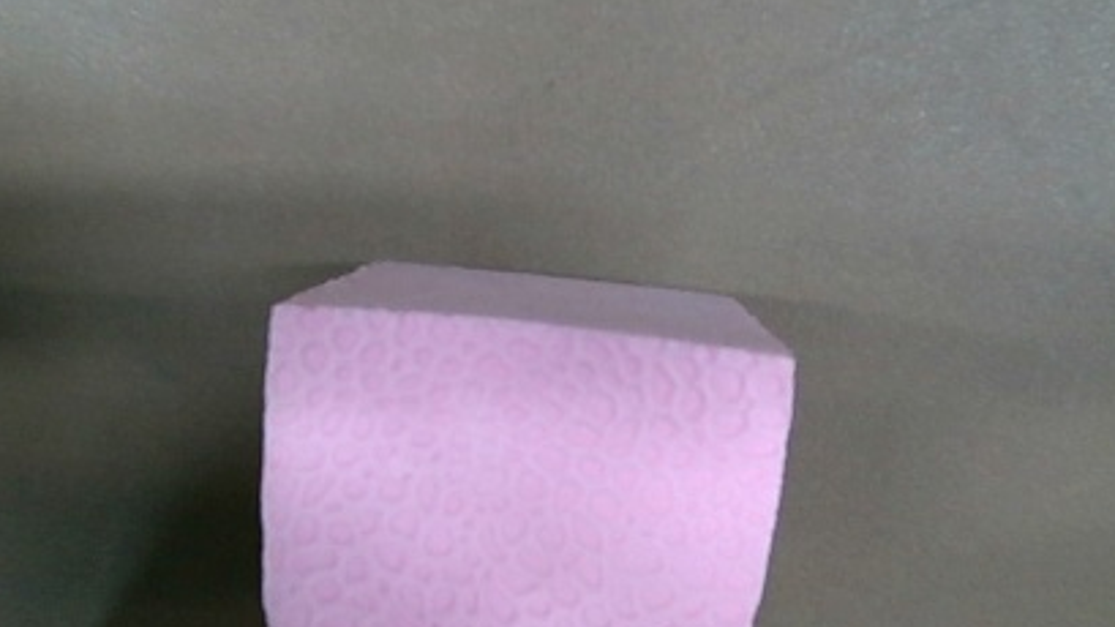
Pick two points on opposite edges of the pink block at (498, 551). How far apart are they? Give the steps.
Real size ~ 5.6 cm
Edge pixels: (264, 527), (761, 578)
Apparent size = sqrt((761 - 264)**2 + (578 - 527)**2) = 500 px
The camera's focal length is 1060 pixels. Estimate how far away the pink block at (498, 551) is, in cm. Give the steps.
Depth = focal length * real size / apparent size = 1060 * 5.6 / 500 = 11.9 cm
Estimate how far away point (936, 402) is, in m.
0.201
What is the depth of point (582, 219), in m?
0.198
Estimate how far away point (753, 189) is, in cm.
19.7
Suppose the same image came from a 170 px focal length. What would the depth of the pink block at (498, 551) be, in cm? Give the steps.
Depth = focal length * real size / apparent size = 170 * 5.6 / 500 = 1.9 cm
